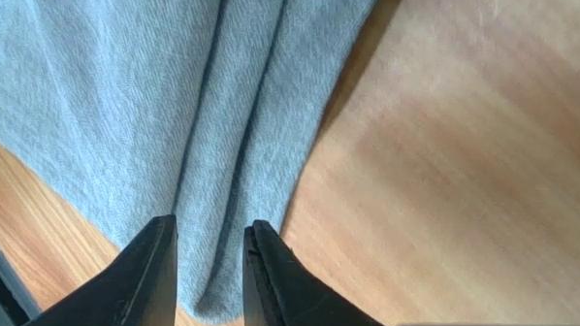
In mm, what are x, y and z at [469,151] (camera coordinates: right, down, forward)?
(41, -3, 152)

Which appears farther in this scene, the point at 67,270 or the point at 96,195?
the point at 67,270

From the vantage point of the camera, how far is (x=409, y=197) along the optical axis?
0.165m

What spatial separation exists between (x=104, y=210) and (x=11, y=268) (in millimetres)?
135

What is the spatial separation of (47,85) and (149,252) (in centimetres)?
16.3

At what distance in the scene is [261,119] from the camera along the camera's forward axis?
185mm

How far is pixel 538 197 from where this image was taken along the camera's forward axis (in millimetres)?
145

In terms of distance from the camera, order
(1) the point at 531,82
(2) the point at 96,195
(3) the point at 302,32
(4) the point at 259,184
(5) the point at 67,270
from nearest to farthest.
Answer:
(1) the point at 531,82
(3) the point at 302,32
(4) the point at 259,184
(2) the point at 96,195
(5) the point at 67,270

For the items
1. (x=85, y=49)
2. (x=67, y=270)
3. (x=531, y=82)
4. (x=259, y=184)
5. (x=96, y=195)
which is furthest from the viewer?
(x=67, y=270)

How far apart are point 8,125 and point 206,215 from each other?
13.5cm

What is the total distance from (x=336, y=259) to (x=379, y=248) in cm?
1.6

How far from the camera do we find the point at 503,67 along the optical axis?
14.1 cm

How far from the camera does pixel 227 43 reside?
0.181 metres

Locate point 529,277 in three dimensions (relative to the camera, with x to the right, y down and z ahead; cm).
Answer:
(5.5, 2.7, 15.3)

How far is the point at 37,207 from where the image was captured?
29.0 centimetres

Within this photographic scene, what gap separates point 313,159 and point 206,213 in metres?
0.048

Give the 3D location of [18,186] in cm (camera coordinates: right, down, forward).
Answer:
(-13.5, 1.2, 29.7)

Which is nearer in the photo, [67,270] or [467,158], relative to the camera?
[467,158]

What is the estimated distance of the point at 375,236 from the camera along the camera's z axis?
175mm

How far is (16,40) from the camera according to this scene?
256 millimetres

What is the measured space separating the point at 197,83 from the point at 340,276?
2.85 inches

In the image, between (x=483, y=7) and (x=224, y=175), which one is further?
(x=224, y=175)

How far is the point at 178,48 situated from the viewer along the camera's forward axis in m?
0.186
